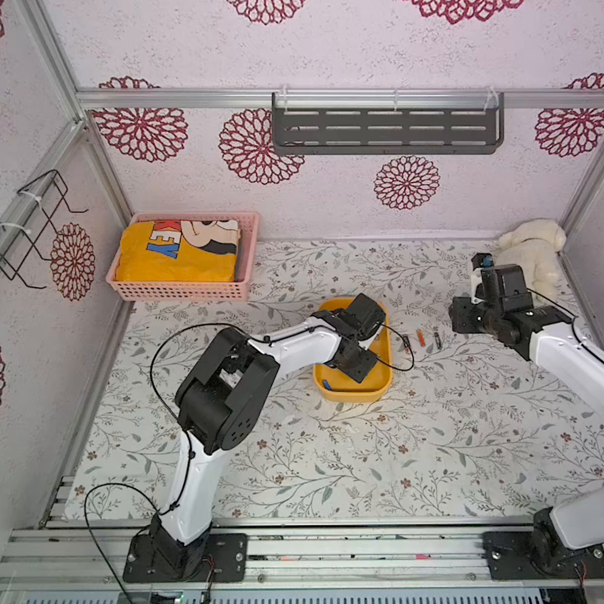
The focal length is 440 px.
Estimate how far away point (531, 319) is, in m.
0.64
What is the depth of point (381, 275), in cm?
116.5
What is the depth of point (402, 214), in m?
1.23
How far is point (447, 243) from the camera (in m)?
1.25
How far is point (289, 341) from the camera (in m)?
0.62
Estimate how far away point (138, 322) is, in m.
1.08
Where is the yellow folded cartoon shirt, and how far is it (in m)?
(206, 250), 1.124 m
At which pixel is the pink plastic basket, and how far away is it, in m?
(159, 255), 1.097 m
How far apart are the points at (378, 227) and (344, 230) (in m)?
0.10
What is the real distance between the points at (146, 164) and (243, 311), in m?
0.43
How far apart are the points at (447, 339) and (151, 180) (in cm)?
82.9
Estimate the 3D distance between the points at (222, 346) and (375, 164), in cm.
71.1
